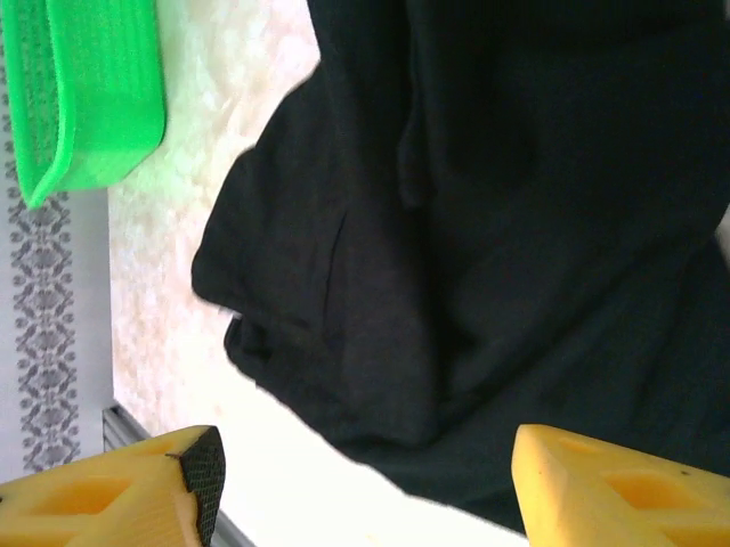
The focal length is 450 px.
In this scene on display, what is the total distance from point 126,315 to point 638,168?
23.92 inches

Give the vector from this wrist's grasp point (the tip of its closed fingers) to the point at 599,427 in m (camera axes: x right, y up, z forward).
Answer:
(0.085, -0.019, 0.069)

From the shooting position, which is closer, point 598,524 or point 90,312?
point 598,524

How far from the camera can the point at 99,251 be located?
0.666 meters

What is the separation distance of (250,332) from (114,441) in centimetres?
50.5

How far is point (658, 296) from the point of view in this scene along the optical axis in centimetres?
14.7

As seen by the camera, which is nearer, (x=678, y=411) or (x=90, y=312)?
(x=678, y=411)

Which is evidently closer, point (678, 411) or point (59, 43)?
point (678, 411)

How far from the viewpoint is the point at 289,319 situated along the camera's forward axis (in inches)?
11.36

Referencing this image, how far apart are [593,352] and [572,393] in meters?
0.018

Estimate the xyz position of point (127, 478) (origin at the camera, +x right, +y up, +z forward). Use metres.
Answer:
(-0.037, -0.031, 0.070)

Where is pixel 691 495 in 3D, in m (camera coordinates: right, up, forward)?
(0.047, -0.031, 0.064)

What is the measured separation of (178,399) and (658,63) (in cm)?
48.8

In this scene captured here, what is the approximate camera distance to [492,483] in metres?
0.189

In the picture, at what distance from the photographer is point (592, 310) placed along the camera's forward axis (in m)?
0.157

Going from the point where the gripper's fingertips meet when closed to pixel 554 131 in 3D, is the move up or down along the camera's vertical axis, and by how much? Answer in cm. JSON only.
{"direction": "up", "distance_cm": 8.7}

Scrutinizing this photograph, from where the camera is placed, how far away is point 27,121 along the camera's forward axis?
54.7 cm

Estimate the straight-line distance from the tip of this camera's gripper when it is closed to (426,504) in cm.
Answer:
17.1

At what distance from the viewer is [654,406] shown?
0.153 meters

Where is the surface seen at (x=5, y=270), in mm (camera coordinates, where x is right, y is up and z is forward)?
(-482, 10, 594)

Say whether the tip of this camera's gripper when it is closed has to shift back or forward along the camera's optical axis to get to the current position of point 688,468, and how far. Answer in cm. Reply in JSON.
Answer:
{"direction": "back", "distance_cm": 2.2}

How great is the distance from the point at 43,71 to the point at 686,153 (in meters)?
0.694

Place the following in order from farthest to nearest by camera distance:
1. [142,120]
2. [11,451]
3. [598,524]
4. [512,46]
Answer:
[11,451] → [142,120] → [512,46] → [598,524]

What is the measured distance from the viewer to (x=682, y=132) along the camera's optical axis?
13.6cm

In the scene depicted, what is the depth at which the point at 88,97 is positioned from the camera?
38.1cm

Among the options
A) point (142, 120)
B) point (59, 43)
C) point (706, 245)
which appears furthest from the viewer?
point (142, 120)

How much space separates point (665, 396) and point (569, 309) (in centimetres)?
4.2
